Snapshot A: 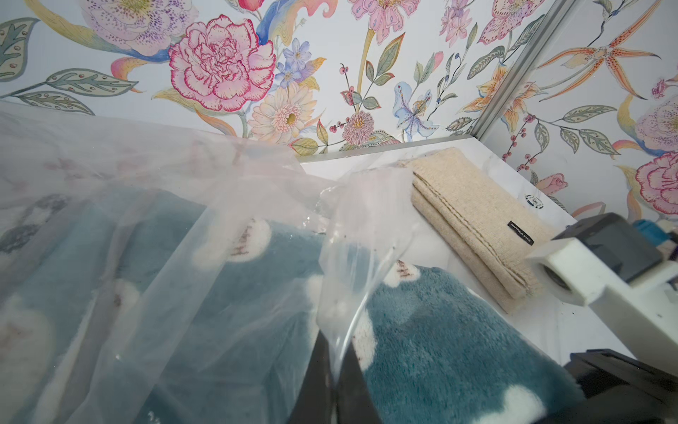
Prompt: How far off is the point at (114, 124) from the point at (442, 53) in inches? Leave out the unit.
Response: 25.1

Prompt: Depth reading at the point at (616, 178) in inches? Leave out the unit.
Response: 21.5

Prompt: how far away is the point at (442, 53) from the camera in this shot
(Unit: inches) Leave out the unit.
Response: 21.3

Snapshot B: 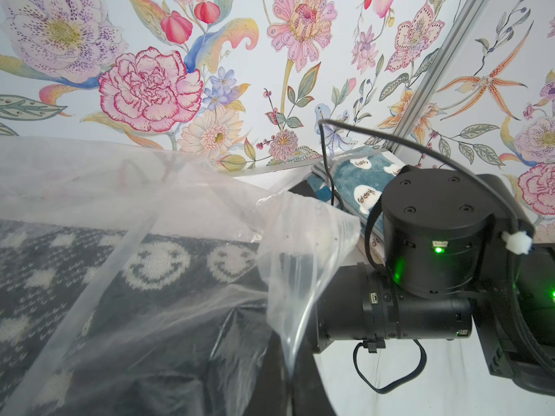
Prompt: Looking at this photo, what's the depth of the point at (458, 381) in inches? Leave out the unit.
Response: 13.0

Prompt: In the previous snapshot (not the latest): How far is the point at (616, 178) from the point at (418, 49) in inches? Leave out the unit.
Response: 21.2

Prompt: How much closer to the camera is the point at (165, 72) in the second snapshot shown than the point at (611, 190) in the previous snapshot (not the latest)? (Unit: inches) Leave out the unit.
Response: 6.6

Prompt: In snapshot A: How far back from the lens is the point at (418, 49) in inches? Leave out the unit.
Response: 19.9

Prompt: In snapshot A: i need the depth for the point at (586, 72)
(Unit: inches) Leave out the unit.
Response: 21.9

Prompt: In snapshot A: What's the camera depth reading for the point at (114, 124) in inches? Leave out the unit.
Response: 13.7

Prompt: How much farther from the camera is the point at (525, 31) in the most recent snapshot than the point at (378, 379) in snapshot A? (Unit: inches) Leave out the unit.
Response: 14.4

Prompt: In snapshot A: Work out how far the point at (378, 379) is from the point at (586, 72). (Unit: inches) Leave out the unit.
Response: 31.7

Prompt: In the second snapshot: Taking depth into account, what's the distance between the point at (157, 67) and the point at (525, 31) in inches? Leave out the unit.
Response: 31.6

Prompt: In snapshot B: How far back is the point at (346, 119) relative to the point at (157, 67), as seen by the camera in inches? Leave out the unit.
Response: 11.3

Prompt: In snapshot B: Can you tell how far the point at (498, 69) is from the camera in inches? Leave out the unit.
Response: 21.8

